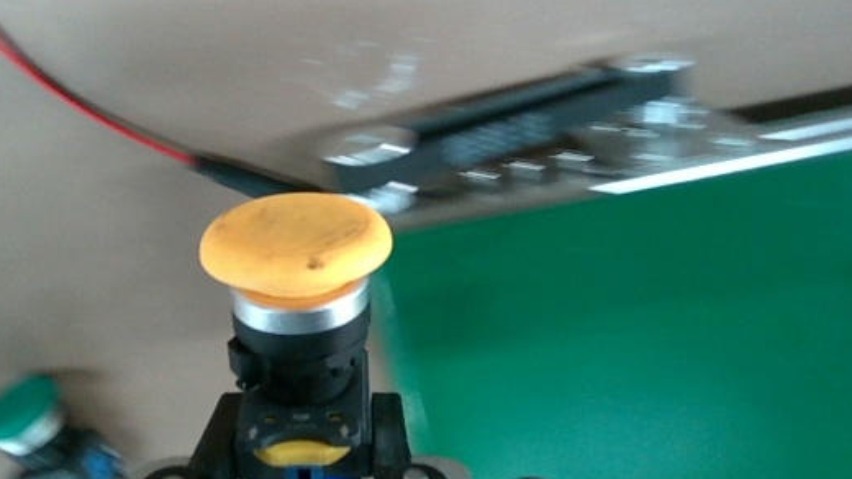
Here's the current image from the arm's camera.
The camera is staying still. Which way should the green cap at column 23, row 419 move so it's centred from side to side in the photo?
right
Pretend the robot grabs the yellow button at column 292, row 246 and brings it to the green cap at column 23, row 419. Does the gripper carry it left or right in the frame?
left
Fingers open to 1.6 cm. Is the yellow button too wide for them?
yes
If someone dragged the yellow button to the green cap at column 23, row 419, would that drag bring the object closer to the camera or farther from it?
farther
If the robot picked up the yellow button, which way would it have to carry it in the image to reach the green cap at column 23, row 419, down or up?
down
